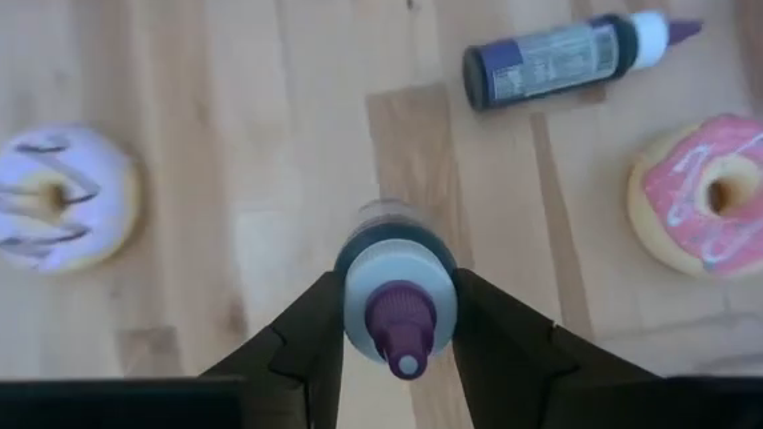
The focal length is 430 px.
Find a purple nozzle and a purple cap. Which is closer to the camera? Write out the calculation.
Purple nozzle: at (685, 29), depth ≈ 21.9 cm
Purple cap: at (401, 309), depth ≈ 9.1 cm
Compare the depths: 9.1 < 21.9
Answer: purple cap
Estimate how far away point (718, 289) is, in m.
0.236
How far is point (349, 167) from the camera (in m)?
0.250
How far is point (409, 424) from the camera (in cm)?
24.6
